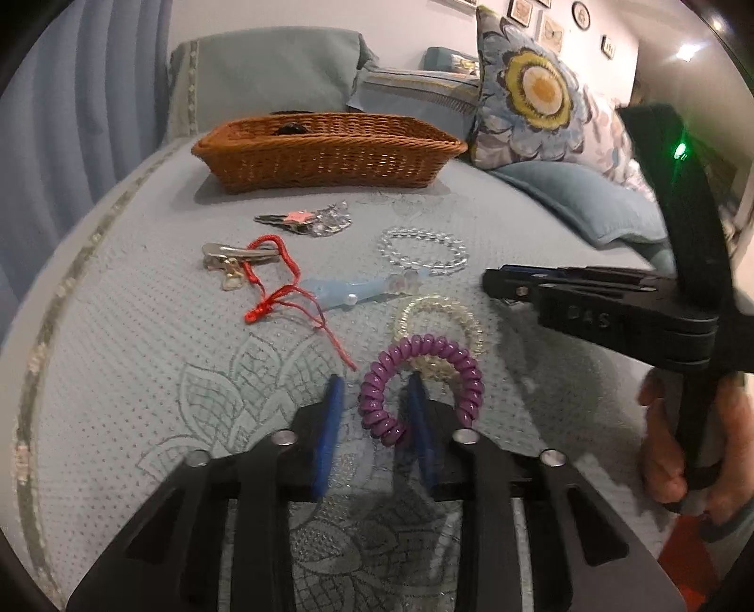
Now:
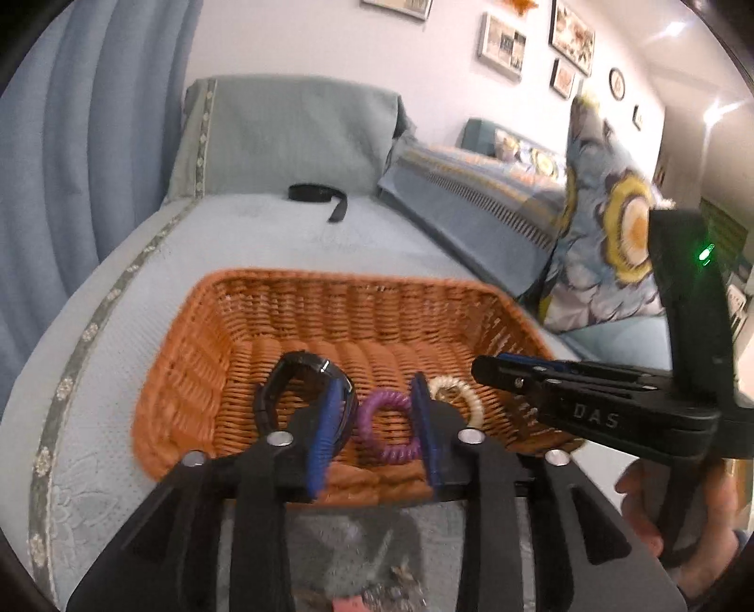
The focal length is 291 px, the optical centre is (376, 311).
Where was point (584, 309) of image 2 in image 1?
[504, 147]
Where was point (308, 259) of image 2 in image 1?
hidden
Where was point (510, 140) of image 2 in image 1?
[465, 62]
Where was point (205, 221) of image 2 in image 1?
hidden
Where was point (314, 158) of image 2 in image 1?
[289, 90]
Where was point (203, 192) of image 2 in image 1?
[196, 131]
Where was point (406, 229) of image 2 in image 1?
hidden
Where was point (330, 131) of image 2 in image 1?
[300, 67]
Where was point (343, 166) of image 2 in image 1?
[315, 93]
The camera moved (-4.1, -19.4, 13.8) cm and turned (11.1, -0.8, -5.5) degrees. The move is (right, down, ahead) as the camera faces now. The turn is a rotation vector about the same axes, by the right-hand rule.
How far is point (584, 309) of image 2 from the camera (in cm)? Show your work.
Same point in image 1: (504, 147)
Lens distortion: too large to triangulate
Depth ≈ 36.3 cm
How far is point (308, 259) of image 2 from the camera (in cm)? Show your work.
Same point in image 1: hidden, so can't triangulate
Depth ≈ 43.3 cm
